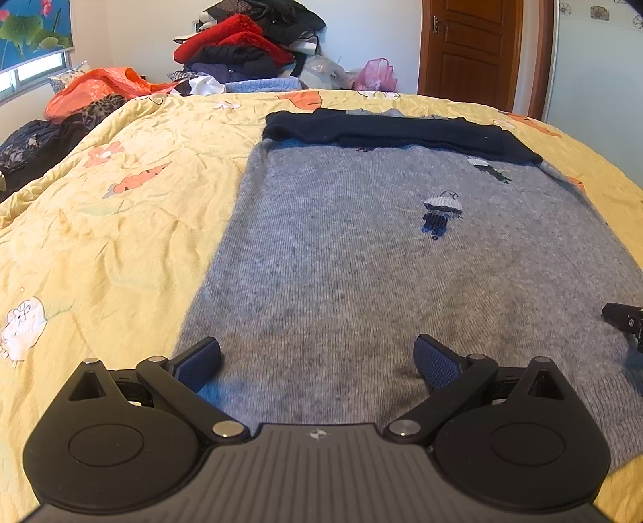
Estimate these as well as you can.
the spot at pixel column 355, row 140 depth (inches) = 13.8
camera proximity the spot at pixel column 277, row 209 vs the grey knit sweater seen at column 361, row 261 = grey knit sweater seen at column 361, row 261
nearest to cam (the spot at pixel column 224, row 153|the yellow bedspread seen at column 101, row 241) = yellow bedspread seen at column 101, row 241
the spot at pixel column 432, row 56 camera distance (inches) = 70.0
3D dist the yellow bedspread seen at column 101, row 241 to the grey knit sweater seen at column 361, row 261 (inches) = 8.7
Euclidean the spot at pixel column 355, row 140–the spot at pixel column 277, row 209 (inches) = 6.9
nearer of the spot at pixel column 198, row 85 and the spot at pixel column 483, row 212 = spot at pixel column 483, row 212
